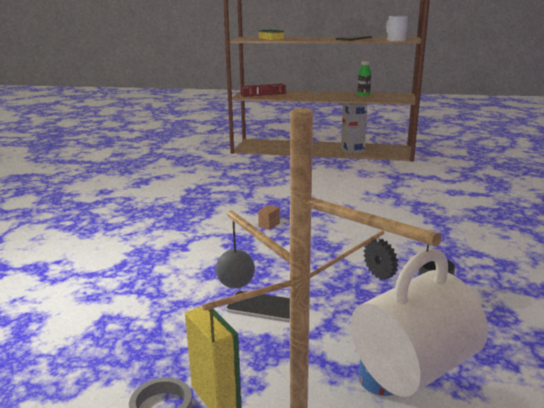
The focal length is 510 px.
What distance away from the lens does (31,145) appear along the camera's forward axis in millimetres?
2272

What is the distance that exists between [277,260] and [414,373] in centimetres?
87.2

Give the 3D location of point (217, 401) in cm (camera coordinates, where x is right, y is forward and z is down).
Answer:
(-6.2, 57.9, 22.4)

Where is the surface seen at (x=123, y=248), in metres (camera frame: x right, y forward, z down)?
(-0.388, 1.336, 0.117)

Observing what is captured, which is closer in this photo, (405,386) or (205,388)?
(405,386)

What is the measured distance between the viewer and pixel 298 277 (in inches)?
22.84

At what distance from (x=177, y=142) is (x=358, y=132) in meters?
0.810

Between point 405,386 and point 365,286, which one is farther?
point 365,286

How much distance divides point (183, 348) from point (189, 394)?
15.1cm

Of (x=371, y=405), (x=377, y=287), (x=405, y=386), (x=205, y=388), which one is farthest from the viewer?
(x=377, y=287)

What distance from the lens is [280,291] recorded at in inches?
44.59

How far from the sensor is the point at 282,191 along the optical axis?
1707mm

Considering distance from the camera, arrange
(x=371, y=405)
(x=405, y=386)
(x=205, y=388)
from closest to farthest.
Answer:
(x=405, y=386), (x=205, y=388), (x=371, y=405)

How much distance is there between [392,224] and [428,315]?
8.1 centimetres

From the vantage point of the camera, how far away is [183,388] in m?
0.826

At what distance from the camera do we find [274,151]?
211.4 cm

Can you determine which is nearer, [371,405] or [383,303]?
[383,303]

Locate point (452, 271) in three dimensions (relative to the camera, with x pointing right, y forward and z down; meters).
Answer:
(0.369, 1.045, 0.138)

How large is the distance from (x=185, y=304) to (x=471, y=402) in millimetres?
581

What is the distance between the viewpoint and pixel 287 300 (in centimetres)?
108.6

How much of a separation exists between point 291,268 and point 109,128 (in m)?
2.178

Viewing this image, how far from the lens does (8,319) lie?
105.0 cm

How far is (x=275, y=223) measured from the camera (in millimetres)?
1453
